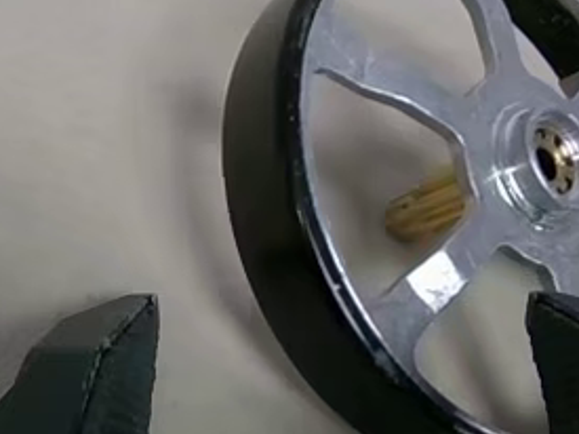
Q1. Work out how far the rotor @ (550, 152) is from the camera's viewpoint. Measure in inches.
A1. 4.6 inches

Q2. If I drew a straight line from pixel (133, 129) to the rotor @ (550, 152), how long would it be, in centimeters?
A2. 5.9 centimeters

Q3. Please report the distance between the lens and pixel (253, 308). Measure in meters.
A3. 0.115 meters

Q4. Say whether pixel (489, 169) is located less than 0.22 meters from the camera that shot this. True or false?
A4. True

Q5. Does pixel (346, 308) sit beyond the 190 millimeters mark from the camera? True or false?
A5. False

